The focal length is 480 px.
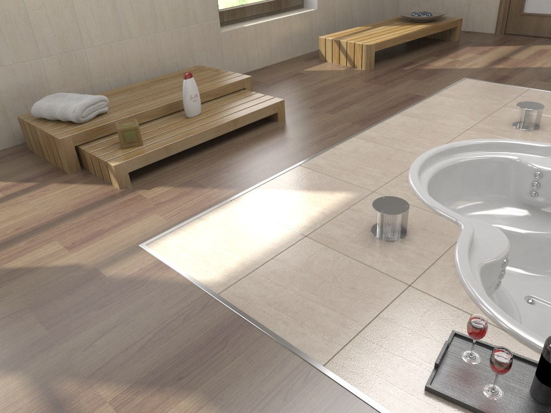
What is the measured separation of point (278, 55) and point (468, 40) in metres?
2.03

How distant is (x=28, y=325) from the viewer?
5.49 ft

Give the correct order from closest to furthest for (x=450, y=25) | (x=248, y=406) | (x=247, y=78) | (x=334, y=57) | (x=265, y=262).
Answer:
(x=248, y=406)
(x=265, y=262)
(x=247, y=78)
(x=334, y=57)
(x=450, y=25)

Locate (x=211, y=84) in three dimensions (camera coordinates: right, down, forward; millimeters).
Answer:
(-452, -856, 3351)

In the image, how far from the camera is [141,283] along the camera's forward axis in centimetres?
183

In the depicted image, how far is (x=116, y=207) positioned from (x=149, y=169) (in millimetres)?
419

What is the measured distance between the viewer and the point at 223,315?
5.43ft

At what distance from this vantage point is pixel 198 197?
7.88 feet

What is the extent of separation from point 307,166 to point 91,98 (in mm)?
1354

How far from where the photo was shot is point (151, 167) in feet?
9.00

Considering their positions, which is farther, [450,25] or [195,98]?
[450,25]

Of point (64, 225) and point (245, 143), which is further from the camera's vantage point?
point (245, 143)

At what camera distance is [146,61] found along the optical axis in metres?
3.65

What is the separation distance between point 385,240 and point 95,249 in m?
1.23

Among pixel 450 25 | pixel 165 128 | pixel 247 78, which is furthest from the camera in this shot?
pixel 450 25

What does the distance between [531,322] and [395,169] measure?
102 cm

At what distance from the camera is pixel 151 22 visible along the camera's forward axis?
358 centimetres

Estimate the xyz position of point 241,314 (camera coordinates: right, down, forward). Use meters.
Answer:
(-0.12, 0.37, 1.65)

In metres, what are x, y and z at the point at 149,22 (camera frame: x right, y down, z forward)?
(-0.94, -1.37, 3.57)

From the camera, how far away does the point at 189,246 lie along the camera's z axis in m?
2.03

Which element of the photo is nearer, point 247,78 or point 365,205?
point 365,205

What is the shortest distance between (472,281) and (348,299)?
0.45 meters

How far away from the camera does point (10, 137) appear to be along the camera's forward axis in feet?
10.3
